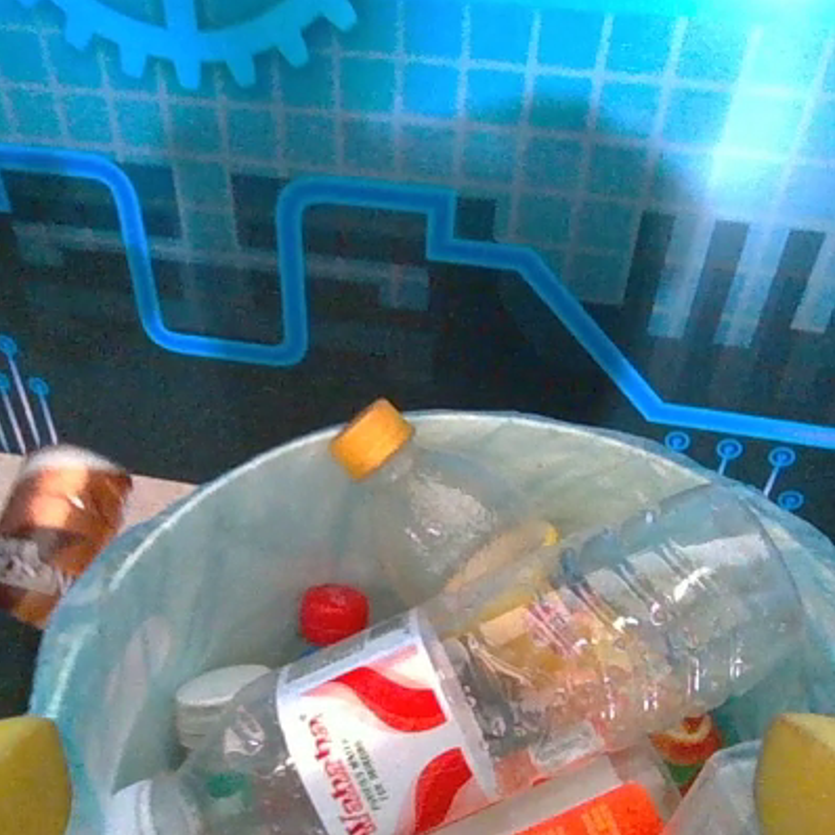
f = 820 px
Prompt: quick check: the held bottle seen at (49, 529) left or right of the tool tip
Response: left

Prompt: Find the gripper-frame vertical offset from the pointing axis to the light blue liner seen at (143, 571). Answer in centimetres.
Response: 9.2 cm down

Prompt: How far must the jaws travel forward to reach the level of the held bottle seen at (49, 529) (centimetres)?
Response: 27.1 cm

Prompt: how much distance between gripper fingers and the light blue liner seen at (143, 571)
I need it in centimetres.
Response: 21.4 cm

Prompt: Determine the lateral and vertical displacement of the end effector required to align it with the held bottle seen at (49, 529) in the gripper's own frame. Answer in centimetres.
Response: 17.2 cm left and 13.7 cm down

